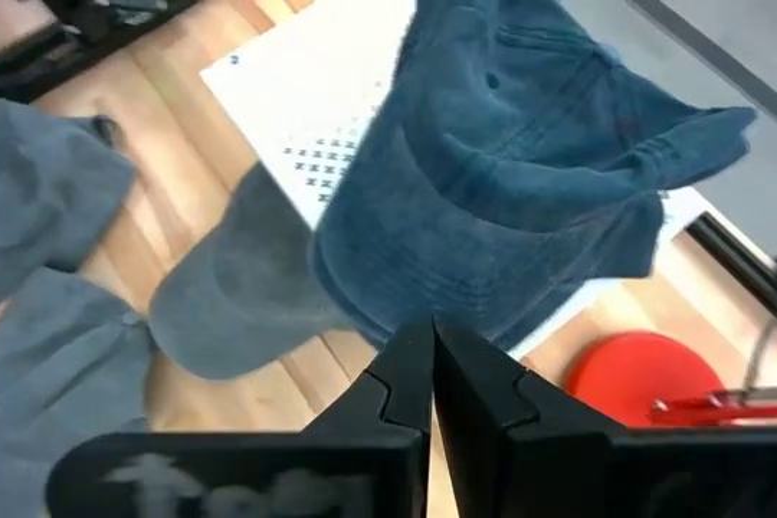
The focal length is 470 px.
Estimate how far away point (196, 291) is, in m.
0.441
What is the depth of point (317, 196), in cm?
33.9
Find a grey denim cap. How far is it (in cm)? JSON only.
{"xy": [33, 177], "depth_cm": 45.2}
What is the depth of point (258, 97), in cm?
37.1
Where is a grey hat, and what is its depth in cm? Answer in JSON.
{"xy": [53, 389], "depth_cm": 40.8}
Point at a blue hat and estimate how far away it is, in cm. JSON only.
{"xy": [527, 146], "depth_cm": 25.0}
